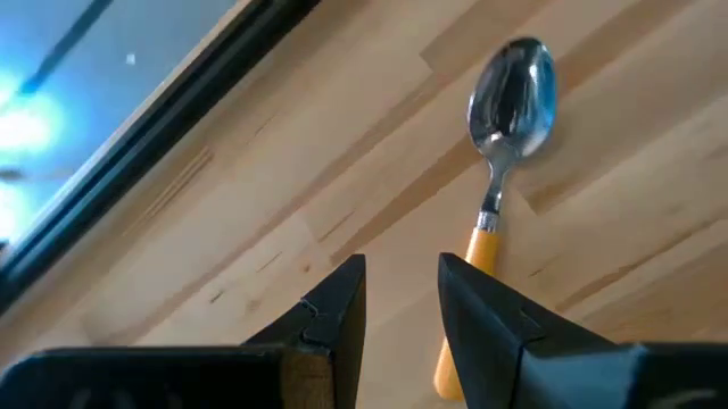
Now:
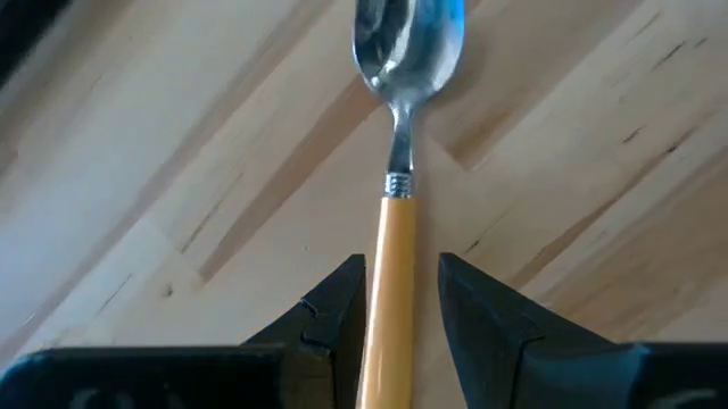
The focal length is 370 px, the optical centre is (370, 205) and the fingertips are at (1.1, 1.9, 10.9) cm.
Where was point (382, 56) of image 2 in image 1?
[489, 123]
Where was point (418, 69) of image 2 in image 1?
[512, 137]
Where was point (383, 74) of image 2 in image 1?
[487, 137]
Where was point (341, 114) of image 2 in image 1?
[451, 162]
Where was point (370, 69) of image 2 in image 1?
[477, 132]
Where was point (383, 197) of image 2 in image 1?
[475, 228]
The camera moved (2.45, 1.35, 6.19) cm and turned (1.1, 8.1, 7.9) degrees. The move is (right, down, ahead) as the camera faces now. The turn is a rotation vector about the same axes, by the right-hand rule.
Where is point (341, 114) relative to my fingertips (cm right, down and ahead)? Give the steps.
Same point in image 1: (451, 162)
Lens distortion: small
Corrected for the turn = (451, 162) rotated by (-1.1, -8.1, -7.9) degrees = (392, 163)
Shift in x = 392 - 341 = 51 px
Pixels from centre = 392 - 370 = 22 px
Depth = (focal length * move right - pixels from centre * move ahead) / shift = (370 * 2.45 - 22 * 6.19) / 51 = (906.5 - 136.18) / 51 = 770.32 / 51 = 15.1 cm
Right of the camera = (x - centre x) * depth / focal length = (341 - 370) * 15.1 / 370 = -1.2 cm
Down from the camera = (y - centre y) * depth / focal length = (114 - 205) * 15.1 / 370 = -3.7 cm
From the fingertips = (right, down, depth) - fingertips = (-1.2, -3.7, 15.1) - (1.1, 1.9, 10.9) = (-2.3, -5.6, 4.2) cm
Between the fingers? no
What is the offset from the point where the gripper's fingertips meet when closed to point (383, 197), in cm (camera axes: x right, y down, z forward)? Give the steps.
Same point in image 1: (475, 228)
Lens distortion: small
Corrected for the turn = (475, 228) rotated by (-1.1, -8.1, -7.9) degrees = (423, 224)
Shift in x = 423 - 383 = 40 px
Pixels from centre = 423 - 370 = 53 px
Depth = (focal length * move right - pixels from centre * move ahead) / shift = (370 * 2.45 - 53 * 6.19) / 40 = (906.5 - 328.07) / 40 = 578.43 / 40 = 14.5 cm
Right of the camera = (x - centre x) * depth / focal length = (383 - 370) * 14.5 / 370 = 0.5 cm
Down from the camera = (y - centre y) * depth / focal length = (197 - 205) * 14.5 / 370 = -0.3 cm
From the fingertips = (right, down, depth) - fingertips = (0.5, -0.3, 14.5) - (1.1, 1.9, 10.9) = (-0.6, -2.2, 3.6) cm
Between the fingers? no
